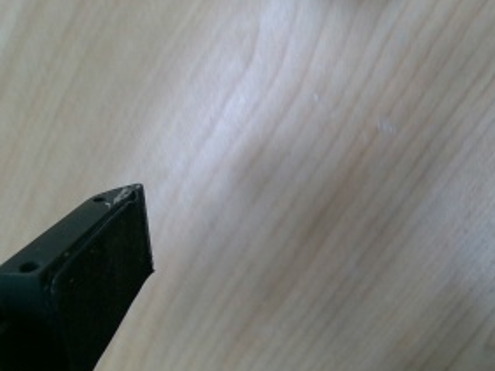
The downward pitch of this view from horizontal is 71 deg.
